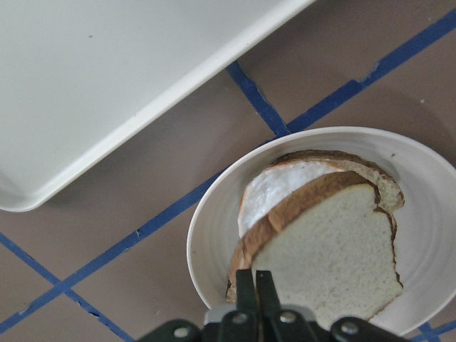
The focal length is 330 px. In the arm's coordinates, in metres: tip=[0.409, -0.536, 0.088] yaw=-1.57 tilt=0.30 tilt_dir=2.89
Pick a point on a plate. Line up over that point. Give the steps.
Plate: at (425, 176)
Spot straight below the gripper: (254, 258)
Error right in the image ~ 0.110 m
Error up in the image ~ 0.028 m
Image right, in the arm's axes = (cos(yaw), sin(yaw)) = (cos(-1.57), sin(-1.57)) = (0.001, -1.000)
Image up, in the arm's axes = (-sin(yaw), cos(yaw)) = (1.000, 0.001)
Move = error right * image right + error up * image up = 0.110 * (0.001, -1.000) + 0.028 * (1.000, 0.001) = (0.028, -0.110) m
New position = tip + move = (0.409, -0.536) + (0.028, -0.110) = (0.437, -0.646) m
Length of the move = sqrt(0.028**2 + (-0.110)**2) = 0.114 m
Lined up to begin with (within 0.02 m)? 0.114 >= 0.02, so no
